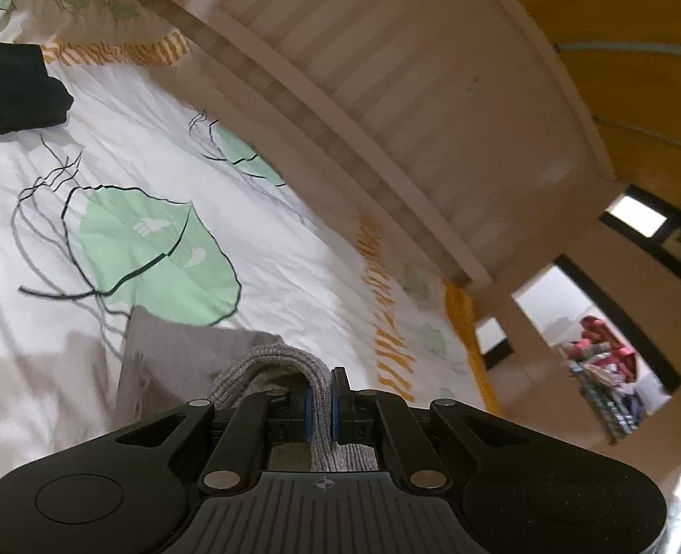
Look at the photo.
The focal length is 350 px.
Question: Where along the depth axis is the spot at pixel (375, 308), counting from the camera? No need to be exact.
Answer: 70 cm

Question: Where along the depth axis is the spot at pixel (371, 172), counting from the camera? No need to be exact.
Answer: 114 cm

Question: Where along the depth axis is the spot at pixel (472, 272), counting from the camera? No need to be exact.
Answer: 131 cm

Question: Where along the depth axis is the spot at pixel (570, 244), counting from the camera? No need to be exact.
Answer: 113 cm

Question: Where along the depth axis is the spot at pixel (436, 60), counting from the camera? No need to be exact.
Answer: 97 cm

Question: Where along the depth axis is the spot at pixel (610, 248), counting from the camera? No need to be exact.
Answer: 96 cm

